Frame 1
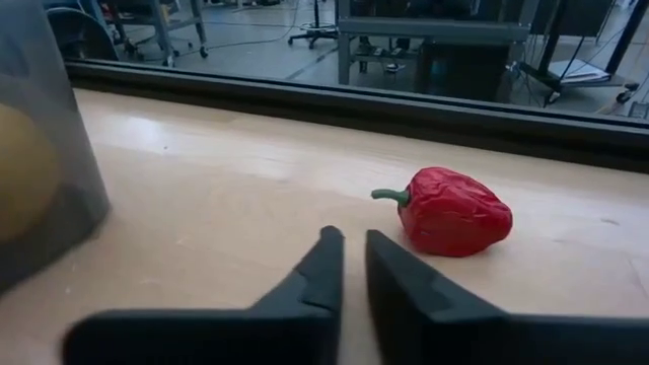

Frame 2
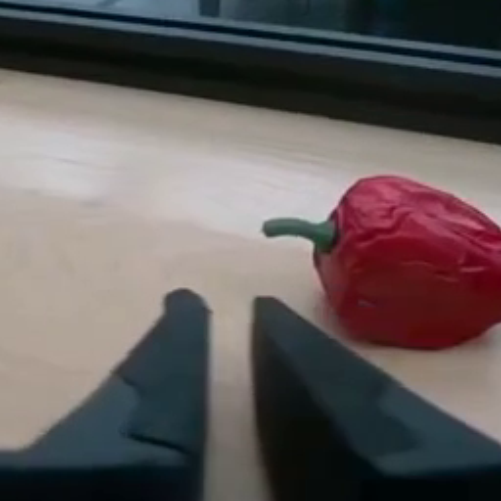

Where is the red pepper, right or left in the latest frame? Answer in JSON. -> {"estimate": "right"}
